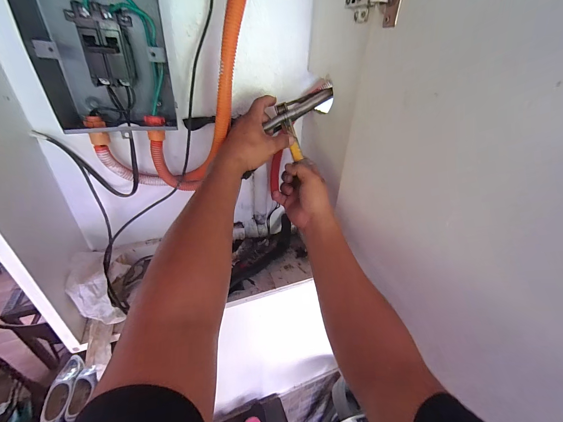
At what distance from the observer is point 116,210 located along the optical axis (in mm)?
507

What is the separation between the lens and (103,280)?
0.425m

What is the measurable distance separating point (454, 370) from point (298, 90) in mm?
530

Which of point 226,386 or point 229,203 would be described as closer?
point 229,203

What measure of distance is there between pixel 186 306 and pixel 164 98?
36.7 cm

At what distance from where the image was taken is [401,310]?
37.3 cm

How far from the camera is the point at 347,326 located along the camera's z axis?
0.333 meters

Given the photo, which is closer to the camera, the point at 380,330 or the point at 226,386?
the point at 380,330

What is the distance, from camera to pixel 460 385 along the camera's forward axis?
0.301 meters

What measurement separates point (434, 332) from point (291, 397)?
1382 millimetres

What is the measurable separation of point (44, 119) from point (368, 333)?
59.3cm

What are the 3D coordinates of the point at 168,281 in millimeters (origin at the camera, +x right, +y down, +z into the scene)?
(-109, 68, 241)

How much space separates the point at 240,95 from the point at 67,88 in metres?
0.270

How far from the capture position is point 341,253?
378 millimetres

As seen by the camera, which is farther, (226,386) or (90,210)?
(226,386)

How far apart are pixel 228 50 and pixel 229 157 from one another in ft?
0.480

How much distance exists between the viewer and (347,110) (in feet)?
1.305

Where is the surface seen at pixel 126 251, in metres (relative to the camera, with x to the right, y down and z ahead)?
(-0.330, 0.085, 0.528)

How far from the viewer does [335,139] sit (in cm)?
44.8

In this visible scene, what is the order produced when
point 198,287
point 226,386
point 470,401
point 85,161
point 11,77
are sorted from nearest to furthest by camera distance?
point 198,287 < point 470,401 < point 11,77 < point 85,161 < point 226,386

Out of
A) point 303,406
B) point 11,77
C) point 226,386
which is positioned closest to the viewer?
point 11,77

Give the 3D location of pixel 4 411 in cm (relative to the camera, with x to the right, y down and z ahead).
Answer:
(-121.0, 87.5, 108.6)

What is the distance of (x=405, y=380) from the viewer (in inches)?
11.24
